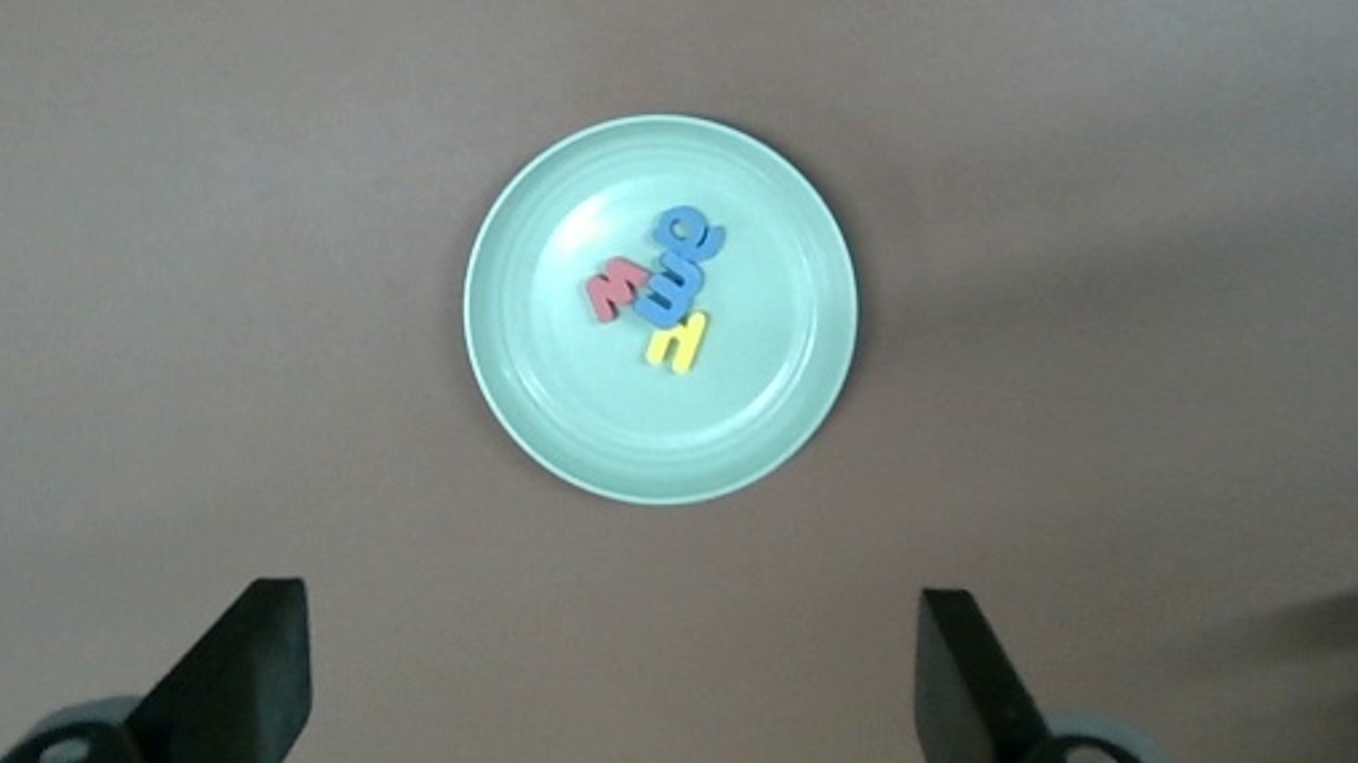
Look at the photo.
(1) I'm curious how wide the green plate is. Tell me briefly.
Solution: Around 201mm, I'd say.
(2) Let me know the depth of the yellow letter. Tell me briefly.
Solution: It's roughly 544mm from the lens.
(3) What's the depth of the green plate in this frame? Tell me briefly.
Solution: Approximately 542mm.
